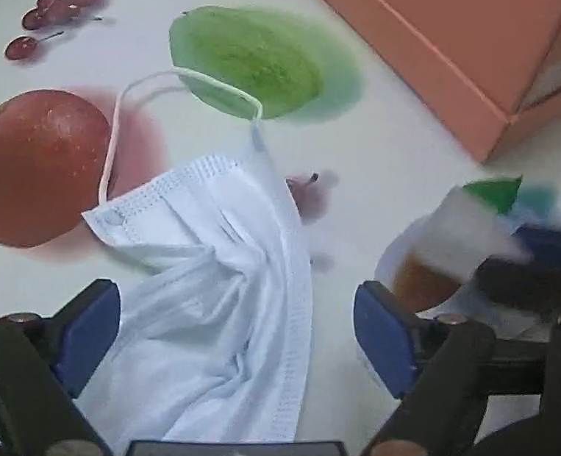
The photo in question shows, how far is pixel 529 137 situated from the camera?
0.877ft

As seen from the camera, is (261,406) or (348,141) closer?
(261,406)

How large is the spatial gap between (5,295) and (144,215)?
2.60 inches

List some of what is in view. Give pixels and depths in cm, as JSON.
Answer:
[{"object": "face mask", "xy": [231, 290], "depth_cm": 19.7}]

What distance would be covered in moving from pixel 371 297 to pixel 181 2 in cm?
22.9

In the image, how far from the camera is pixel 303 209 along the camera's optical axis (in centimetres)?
23.3

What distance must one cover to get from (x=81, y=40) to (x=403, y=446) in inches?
10.72

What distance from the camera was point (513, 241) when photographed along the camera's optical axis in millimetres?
188

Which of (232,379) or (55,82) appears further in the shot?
(55,82)

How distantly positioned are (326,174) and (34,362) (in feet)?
0.585

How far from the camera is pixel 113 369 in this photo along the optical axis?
19.0 centimetres

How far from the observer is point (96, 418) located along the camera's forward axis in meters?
0.181

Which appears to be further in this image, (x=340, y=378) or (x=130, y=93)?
(x=130, y=93)

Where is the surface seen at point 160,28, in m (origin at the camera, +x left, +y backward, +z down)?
(0.065, -0.282, -0.109)

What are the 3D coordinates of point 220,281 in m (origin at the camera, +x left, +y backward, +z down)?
(0.022, -0.199, 0.019)

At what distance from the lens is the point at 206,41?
11.04 inches

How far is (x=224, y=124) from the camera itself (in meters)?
0.252

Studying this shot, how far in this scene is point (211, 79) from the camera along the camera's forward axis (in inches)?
10.46
